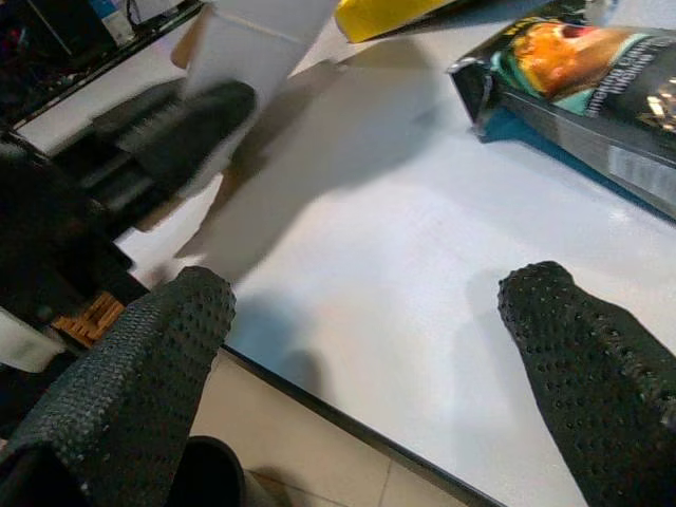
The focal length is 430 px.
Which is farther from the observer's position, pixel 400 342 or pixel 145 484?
pixel 400 342

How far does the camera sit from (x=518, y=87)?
0.133 meters

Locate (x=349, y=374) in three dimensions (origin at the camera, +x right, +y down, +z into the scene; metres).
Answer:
(0.004, 0.035, 0.120)

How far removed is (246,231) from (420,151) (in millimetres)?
83

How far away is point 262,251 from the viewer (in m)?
0.176

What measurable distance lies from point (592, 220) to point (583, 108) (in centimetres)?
3.1

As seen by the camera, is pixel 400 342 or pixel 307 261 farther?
pixel 307 261

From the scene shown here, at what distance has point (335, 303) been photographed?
140mm

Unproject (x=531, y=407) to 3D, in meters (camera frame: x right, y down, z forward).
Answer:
(0.043, 0.035, 0.093)

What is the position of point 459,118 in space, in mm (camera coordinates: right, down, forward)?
(51, -53, 177)

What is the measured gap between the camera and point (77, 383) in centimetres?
6.0

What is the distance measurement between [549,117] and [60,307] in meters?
0.167

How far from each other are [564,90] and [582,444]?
0.094 m

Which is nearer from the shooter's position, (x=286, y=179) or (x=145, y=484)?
(x=145, y=484)

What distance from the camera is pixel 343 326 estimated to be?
0.434 ft

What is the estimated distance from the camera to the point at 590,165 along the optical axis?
0.399 ft

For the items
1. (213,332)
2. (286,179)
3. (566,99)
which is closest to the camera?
(213,332)

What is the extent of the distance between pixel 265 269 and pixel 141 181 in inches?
2.16

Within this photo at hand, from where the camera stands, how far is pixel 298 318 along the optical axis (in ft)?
0.469

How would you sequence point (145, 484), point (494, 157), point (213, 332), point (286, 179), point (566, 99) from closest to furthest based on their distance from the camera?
point (145, 484) → point (213, 332) → point (566, 99) → point (494, 157) → point (286, 179)

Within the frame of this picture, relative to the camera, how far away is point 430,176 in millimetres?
161

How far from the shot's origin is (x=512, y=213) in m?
0.132

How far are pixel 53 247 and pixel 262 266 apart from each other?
0.070 metres
